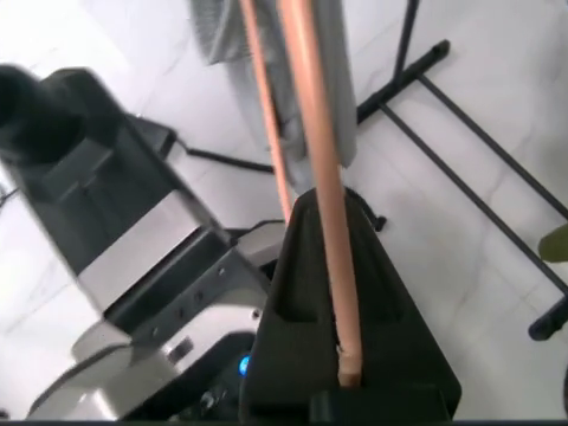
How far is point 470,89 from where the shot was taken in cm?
110.3

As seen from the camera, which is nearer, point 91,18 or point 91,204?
point 91,204

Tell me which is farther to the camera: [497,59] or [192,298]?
[497,59]

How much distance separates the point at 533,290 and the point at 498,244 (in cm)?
13.9

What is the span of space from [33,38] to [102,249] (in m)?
1.294

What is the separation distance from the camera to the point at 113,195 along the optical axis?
410 millimetres

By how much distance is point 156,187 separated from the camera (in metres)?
0.405

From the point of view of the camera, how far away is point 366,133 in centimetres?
111.3

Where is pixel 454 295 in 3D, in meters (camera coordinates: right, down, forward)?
(0.444, 0.214, 0.977)

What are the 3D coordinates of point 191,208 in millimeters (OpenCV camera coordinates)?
(-96, -4, 397)

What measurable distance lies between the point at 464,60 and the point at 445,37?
0.099 meters

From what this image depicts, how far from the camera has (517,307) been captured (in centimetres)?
94.6

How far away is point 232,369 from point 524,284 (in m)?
0.882

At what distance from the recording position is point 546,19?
111.7cm

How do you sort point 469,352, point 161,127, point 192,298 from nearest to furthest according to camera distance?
point 192,298 → point 469,352 → point 161,127

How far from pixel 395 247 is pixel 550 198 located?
429mm

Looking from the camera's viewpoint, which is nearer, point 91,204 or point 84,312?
point 91,204

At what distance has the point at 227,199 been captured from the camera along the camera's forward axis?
3.664 ft

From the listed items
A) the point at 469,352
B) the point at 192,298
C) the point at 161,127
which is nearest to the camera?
the point at 192,298

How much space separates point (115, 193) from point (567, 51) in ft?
4.257

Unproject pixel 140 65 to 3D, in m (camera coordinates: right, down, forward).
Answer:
(-0.469, -0.480, 1.243)

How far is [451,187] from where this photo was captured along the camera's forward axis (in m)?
1.038

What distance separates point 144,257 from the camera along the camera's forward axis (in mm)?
391
